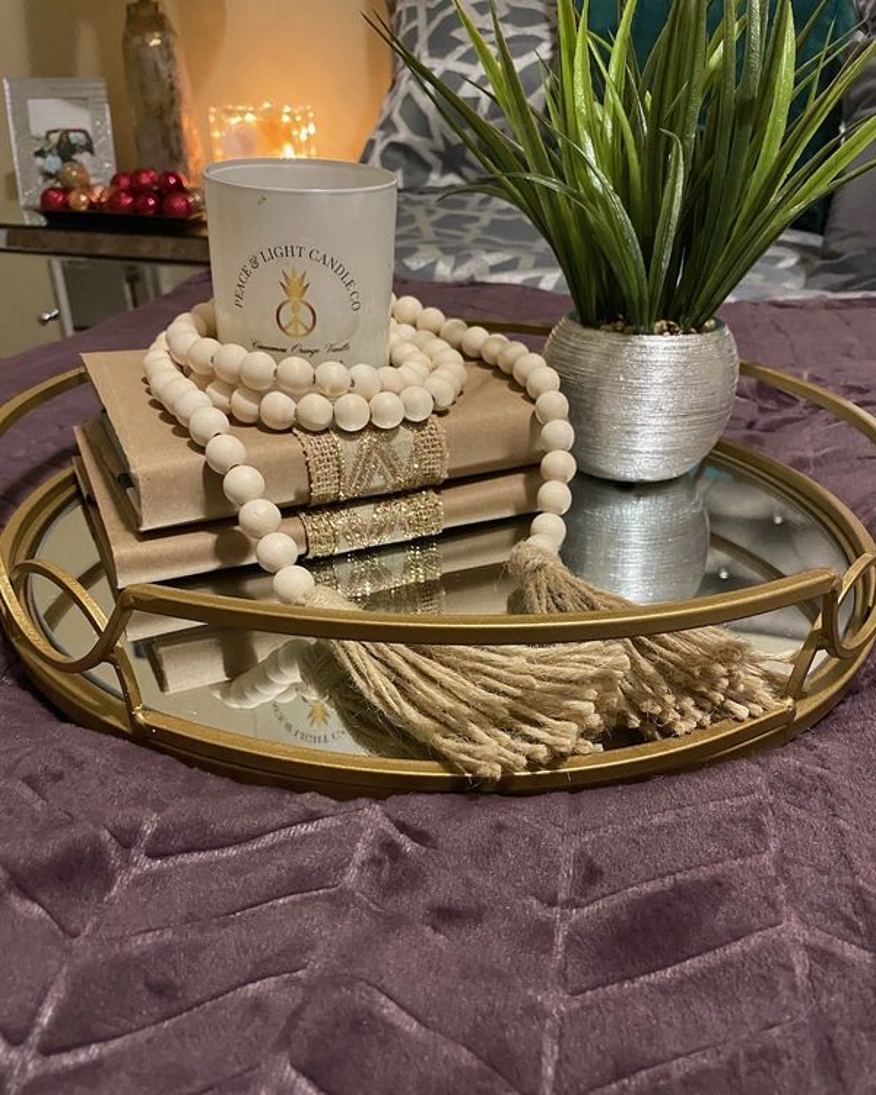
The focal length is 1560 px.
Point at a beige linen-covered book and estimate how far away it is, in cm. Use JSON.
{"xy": [302, 526], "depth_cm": 71.3}
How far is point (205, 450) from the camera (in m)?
0.690
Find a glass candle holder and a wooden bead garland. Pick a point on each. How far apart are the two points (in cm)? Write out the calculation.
Glass candle holder: at (302, 257), depth ≈ 69.6 cm
Wooden bead garland: at (348, 408), depth ≈ 70.9 cm
Difference across the image ≈ 6.9 cm
Depth difference = 70.9 - 69.6 = 1.3 cm
Distance = √(difference across the image² + depth difference²) = √(6.9² + 1.3²) = 7.0 cm
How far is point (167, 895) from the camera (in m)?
0.551
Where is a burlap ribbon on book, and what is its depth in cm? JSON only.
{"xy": [374, 462], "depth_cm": 72.1}
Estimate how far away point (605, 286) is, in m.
0.762
